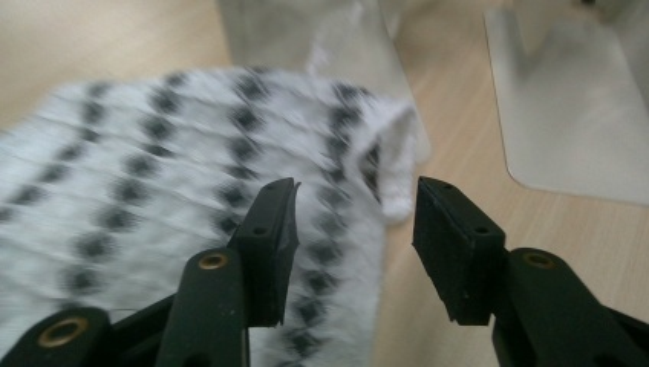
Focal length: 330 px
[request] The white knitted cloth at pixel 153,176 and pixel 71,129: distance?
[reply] approx 1.9 inches
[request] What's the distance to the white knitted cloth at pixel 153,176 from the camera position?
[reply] About 5.7 inches from the camera.
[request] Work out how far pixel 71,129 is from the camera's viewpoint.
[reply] Around 6.0 inches.
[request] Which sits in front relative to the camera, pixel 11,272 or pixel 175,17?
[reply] That's pixel 11,272.
